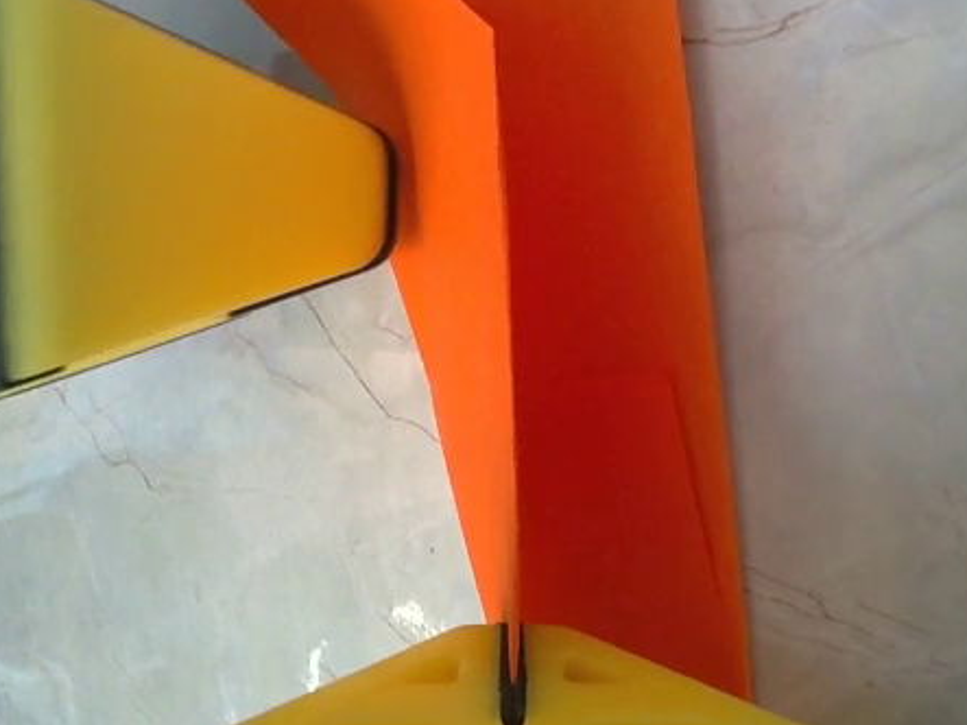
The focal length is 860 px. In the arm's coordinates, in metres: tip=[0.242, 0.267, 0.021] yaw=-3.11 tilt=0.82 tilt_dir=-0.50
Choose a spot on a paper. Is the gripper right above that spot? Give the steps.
Paper: at (588, 193)
Where the gripper would land: (588, 634)
Gap right in the image ≈ 0.005 m
Gap up in the image ≈ 0.051 m
Image right, in the arm's axes = (cos(yaw), sin(yaw)) = (cos(-3.11), sin(-3.11)) = (-1.000, -0.032)
Image up, in the arm's axes = (-sin(yaw), cos(yaw)) = (0.032, -1.000)
Move = gap right · image right + gap up · image up = 0.005 · (-1.000, -0.032) + 0.051 · (0.032, -1.000) = (-0.003, -0.051) m
Target = tip + move = (0.242, 0.267) + (-0.003, -0.051) = (0.239, 0.216) m
Length of the move = √((-0.003)² + (-0.051)²) = 0.051 m
Lined up (within 0.02 m)? 0.051 ≥ 0.02, so no
